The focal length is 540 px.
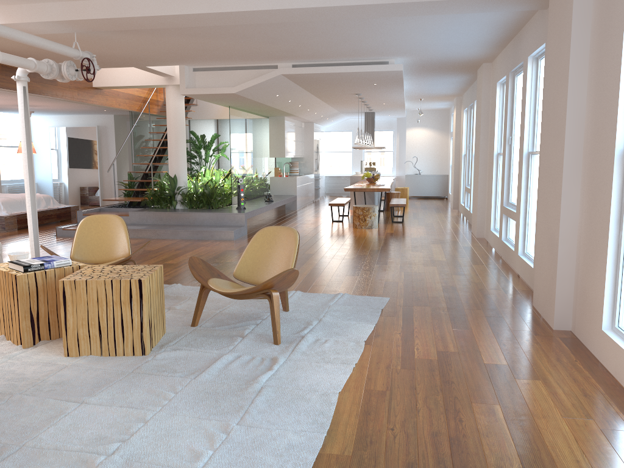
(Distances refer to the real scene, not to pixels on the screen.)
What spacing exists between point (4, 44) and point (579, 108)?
6592 mm

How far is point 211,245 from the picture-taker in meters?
8.05

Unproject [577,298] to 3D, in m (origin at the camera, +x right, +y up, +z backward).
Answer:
(1.92, -0.47, -3.90)

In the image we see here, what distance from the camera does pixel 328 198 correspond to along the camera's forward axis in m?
16.8

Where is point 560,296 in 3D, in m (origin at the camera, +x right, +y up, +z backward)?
(1.85, -0.47, -4.02)

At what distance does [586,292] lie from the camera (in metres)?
3.72

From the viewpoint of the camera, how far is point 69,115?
1347cm

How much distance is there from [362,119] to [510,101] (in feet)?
36.5

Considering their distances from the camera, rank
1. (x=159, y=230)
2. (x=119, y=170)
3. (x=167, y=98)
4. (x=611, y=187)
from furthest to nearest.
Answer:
(x=119, y=170) → (x=167, y=98) → (x=159, y=230) → (x=611, y=187)

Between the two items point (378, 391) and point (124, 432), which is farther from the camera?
point (378, 391)

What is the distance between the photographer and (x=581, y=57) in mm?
3773

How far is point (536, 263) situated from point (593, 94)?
1542mm

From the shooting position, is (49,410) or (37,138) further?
(37,138)

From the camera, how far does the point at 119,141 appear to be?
44.6 ft

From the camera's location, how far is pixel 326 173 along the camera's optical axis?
1827cm

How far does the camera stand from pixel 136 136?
1170cm

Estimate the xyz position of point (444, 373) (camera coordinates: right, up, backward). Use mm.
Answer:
(800, -841, -3263)

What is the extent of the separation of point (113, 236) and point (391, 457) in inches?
153

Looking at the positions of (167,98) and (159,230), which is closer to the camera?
(159,230)

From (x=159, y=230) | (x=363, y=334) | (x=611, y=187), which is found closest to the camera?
(x=611, y=187)

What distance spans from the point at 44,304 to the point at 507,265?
500cm

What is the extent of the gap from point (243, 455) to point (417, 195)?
15040 millimetres

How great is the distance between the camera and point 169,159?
9.83 meters
